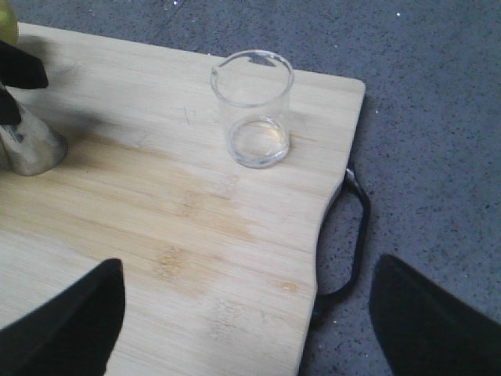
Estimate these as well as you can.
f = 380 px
### If the two objects were slid sideways until they lined up along the camera's line of sight, which would block the other from view, the lemon at (9, 33) or the black handle at (324, 301)?
[a] the lemon
[b] the black handle
b

### By the rule that equal-sized things look smaller with distance, which of two equal-sized objects at these positions would seem smallest, the black handle at (324, 301) or the lemon at (9, 33)?
[a] the lemon
[b] the black handle
a

### If someone at the camera is told to take the leftmost of the two, which do they pick, the black handle at (324, 301) or the lemon at (9, 33)?
[a] the lemon
[b] the black handle
a

### If the photo were cut vertically halfway between the black handle at (324, 301) and the lemon at (9, 33), would the lemon at (9, 33) be on the left or right piece?
[a] right
[b] left
b

